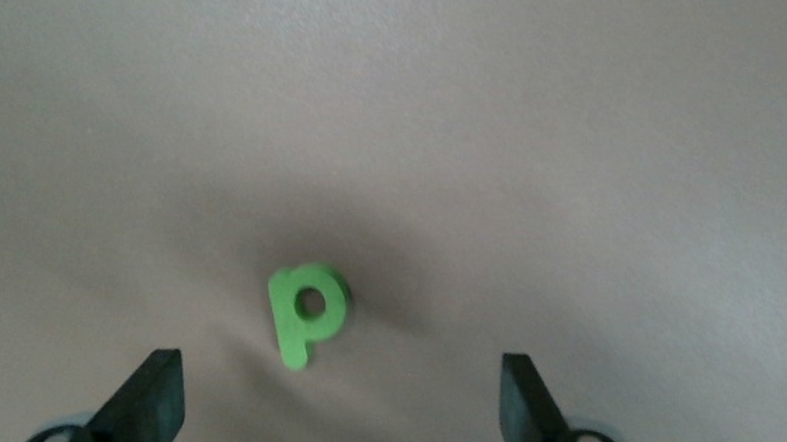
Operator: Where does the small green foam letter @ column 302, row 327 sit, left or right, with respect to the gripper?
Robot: Left.
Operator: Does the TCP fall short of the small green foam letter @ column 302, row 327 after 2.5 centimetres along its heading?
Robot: No.
